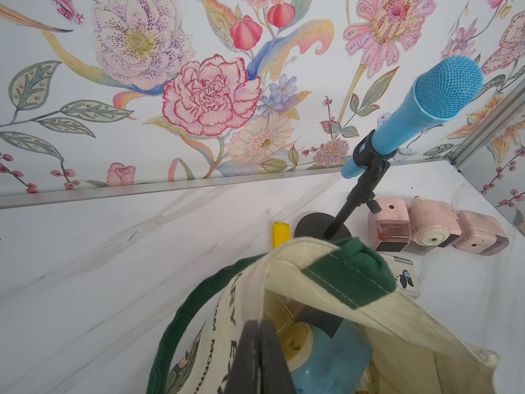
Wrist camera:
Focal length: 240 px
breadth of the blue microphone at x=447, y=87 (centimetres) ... 4.1
